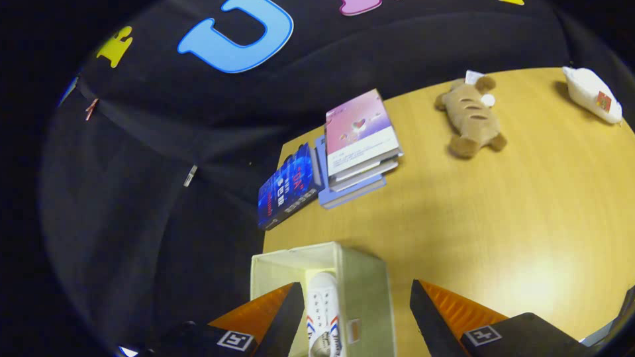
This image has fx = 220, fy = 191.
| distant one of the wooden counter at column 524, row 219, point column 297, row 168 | point column 297, row 168 |
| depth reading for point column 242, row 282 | 907 millimetres |
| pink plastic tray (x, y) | can't see any pink plastic tray |
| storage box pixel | column 367, row 286 |
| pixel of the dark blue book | column 288, row 185 |
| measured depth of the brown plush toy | 341 millimetres |
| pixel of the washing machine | not in frame |
